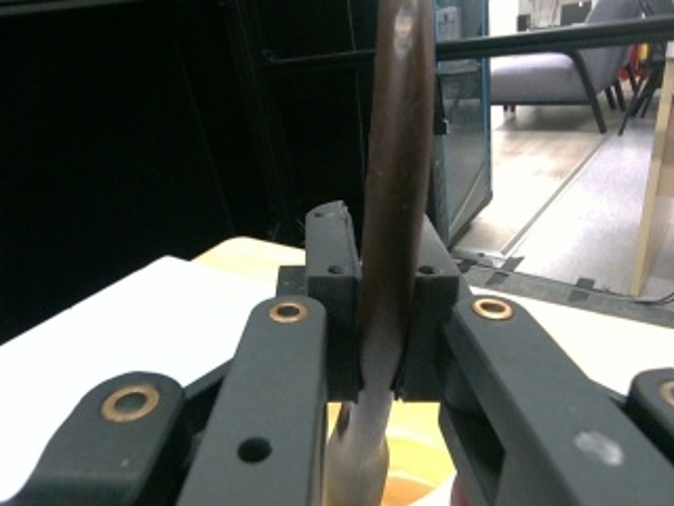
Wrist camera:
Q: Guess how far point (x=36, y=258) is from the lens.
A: 41.4 inches
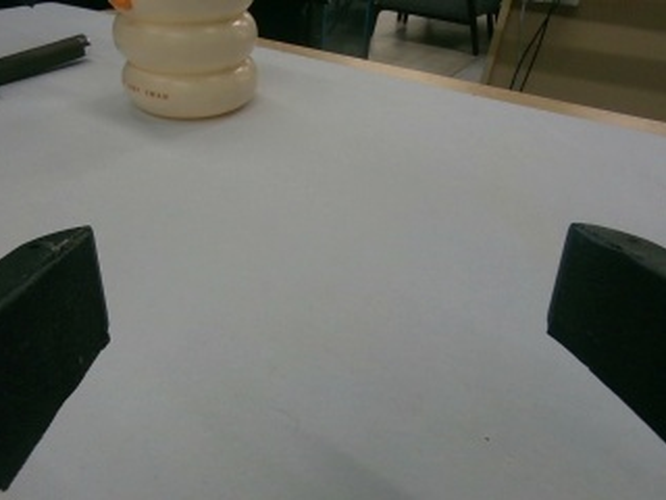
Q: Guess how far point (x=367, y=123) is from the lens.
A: 13.5 inches
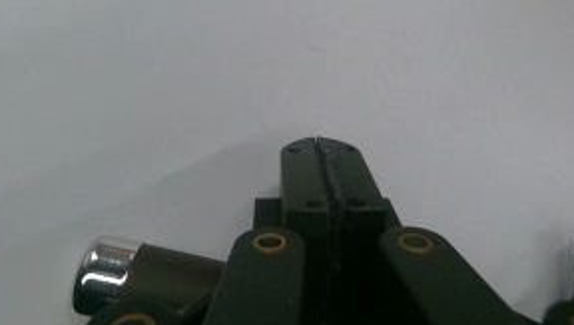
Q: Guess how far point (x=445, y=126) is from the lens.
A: 5.0 inches
